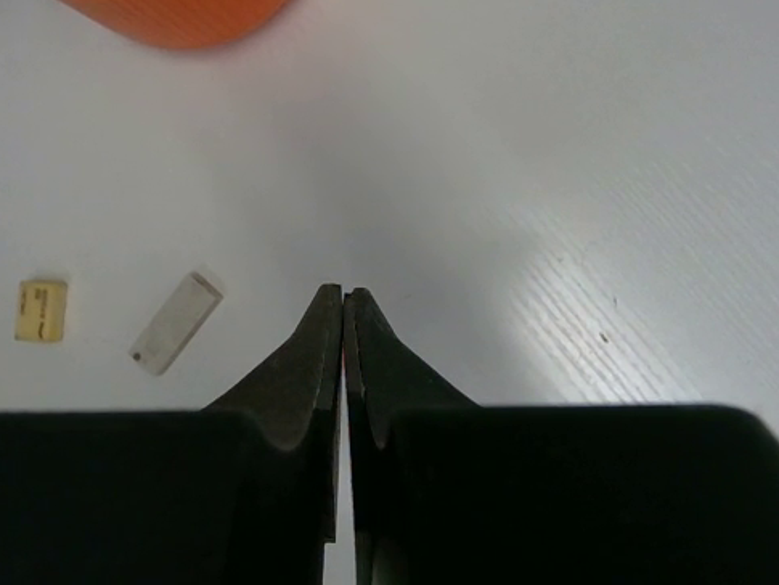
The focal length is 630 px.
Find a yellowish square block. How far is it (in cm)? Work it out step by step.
Location: (44, 298)
Opposite edges: (38, 340), (44, 281)
Size in the image = √((44 − 38)² + (340 − 281)²) = 59 px
Real size ≈ 3.2 cm
Depth = focal length × real size ÷ size in the image = 630 × 3.2 ÷ 59 = 34.2 cm
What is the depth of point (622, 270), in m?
0.291
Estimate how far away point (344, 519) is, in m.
0.096
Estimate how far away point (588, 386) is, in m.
0.290
